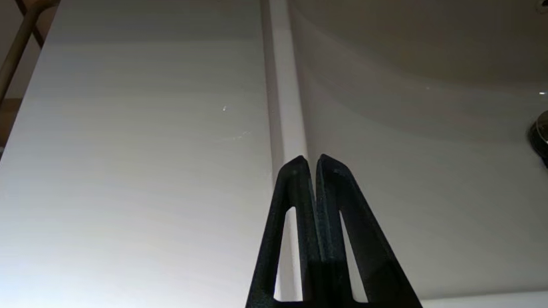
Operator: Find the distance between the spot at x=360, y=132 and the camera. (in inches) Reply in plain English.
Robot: 16.5 inches or so.
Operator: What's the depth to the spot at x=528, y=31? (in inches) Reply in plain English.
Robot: About 18.6 inches from the camera.
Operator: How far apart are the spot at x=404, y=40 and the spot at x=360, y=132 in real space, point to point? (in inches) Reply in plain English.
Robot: Estimated: 4.9 inches.
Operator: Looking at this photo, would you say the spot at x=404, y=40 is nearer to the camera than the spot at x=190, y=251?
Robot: No
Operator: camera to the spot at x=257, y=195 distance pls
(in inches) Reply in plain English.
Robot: About 12.7 inches.
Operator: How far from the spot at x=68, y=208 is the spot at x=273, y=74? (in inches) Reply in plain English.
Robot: It comes to 7.2 inches.
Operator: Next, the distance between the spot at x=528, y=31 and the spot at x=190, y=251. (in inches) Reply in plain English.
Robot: They're about 16.7 inches apart.
